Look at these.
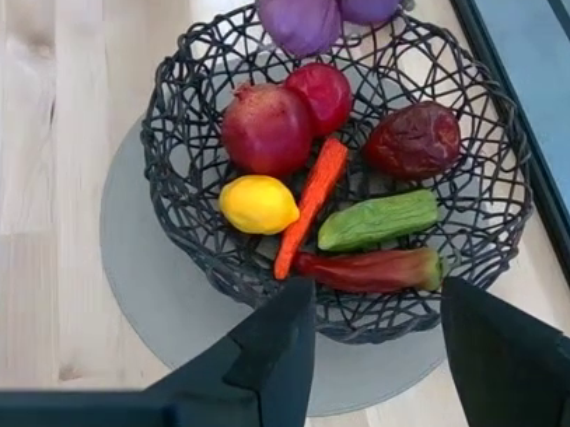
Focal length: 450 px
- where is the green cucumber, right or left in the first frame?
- Right.
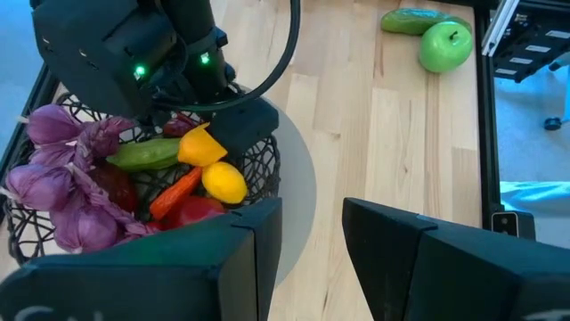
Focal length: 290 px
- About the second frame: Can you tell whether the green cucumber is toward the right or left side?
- Left.
